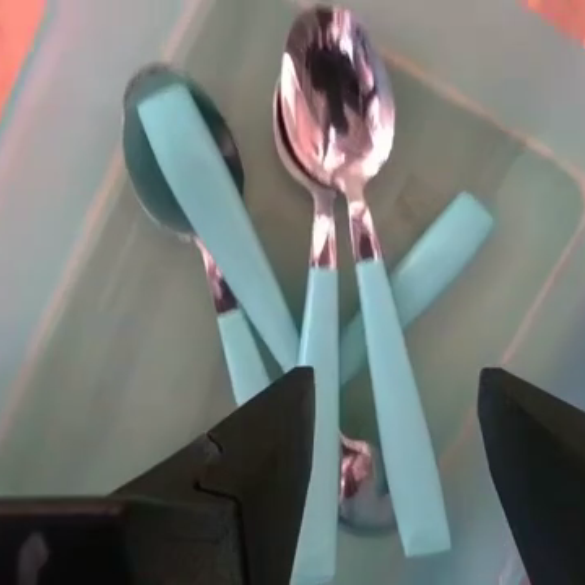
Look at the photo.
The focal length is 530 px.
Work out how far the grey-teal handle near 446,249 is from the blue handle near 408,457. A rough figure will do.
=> Approx. 3 inches
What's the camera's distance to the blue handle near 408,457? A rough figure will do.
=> Approx. 7 inches
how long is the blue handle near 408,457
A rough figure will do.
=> Approx. 4 inches
